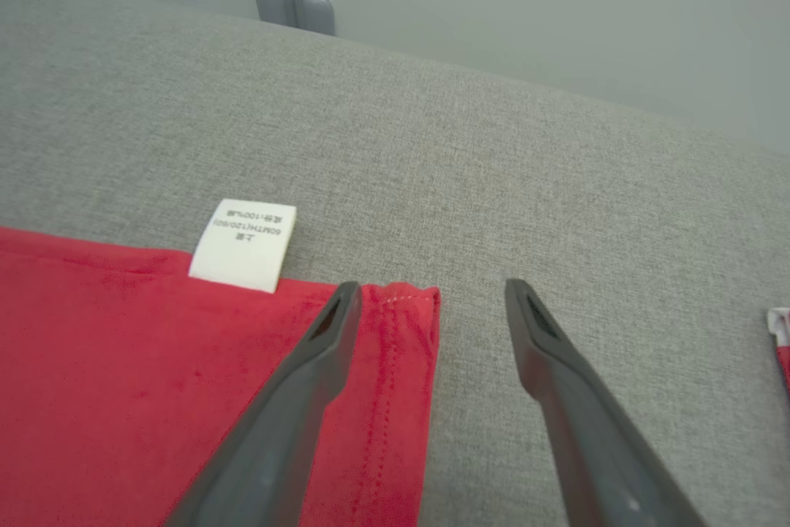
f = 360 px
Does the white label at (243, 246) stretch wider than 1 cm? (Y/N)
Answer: Y
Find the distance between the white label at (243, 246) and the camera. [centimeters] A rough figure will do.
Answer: Approx. 12 cm
